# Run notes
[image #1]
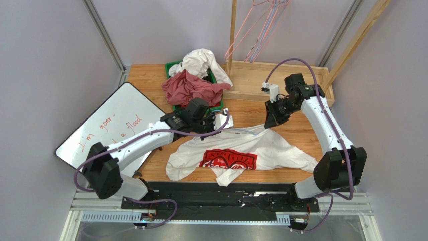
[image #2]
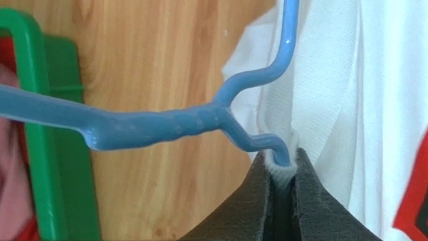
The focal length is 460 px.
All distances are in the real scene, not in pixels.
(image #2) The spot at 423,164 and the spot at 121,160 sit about 21cm from each other.
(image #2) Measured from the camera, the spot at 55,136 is 31cm away.
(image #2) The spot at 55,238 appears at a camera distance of 29cm.
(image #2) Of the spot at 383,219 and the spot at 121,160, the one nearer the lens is the spot at 383,219.
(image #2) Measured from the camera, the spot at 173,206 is 33cm away.
